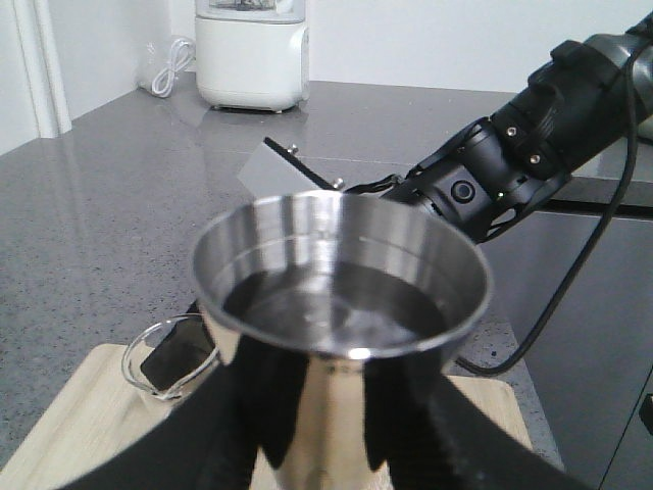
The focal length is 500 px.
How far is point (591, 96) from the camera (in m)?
0.27
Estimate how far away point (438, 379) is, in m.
0.08
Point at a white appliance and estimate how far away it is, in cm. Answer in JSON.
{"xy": [252, 51], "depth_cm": 83.8}
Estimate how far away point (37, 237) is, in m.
0.48
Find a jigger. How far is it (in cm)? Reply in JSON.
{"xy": [342, 276], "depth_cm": 11.2}
